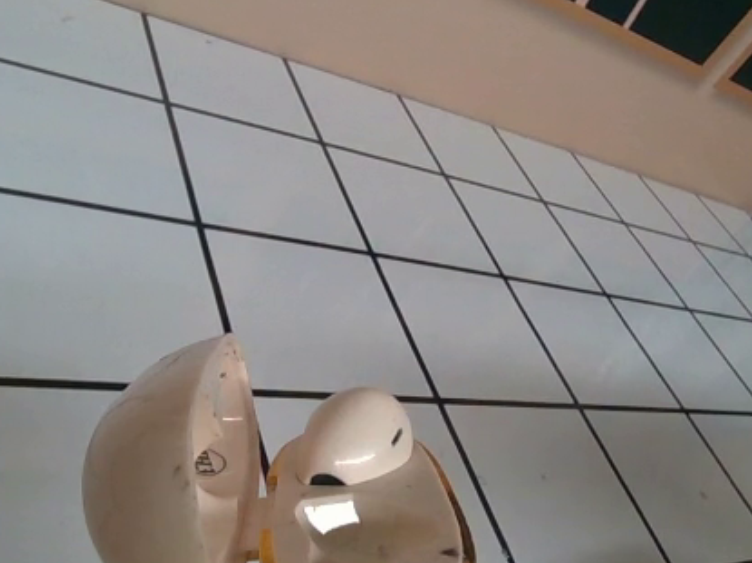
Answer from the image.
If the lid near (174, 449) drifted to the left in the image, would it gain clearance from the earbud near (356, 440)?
yes
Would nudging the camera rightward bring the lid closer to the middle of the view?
no
